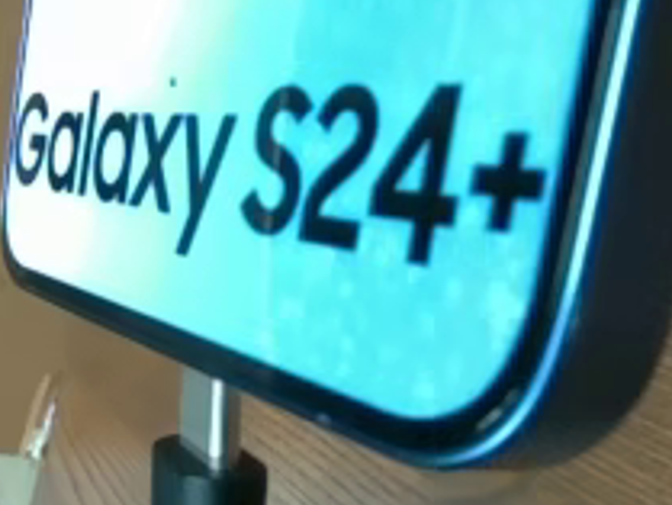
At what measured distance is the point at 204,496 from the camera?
0.08 metres

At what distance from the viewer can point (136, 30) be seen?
0.08 meters

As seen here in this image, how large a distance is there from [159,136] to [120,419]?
0.70 metres

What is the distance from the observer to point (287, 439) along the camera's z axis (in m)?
0.56

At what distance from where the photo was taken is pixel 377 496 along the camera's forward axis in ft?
1.61

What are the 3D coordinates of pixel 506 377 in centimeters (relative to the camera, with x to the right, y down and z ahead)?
(0.8, 0.6, 5.0)

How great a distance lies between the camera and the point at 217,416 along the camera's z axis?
0.08 m

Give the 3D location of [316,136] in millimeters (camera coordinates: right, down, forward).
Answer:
(-1, -6, 61)

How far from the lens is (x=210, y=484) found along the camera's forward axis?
0.262 feet

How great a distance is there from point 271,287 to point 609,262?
0.02 m

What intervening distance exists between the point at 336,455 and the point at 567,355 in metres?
0.49

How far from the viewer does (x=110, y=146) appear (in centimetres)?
8.0

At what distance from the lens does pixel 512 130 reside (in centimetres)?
5.1

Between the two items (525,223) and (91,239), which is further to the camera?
(91,239)

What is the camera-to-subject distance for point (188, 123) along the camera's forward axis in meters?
0.07

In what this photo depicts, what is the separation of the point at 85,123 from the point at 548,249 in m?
0.05

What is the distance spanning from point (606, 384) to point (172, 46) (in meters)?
0.04

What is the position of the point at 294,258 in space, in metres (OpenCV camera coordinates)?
(-0.003, 0.000, 0.061)

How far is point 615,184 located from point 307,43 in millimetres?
23

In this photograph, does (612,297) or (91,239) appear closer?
(612,297)
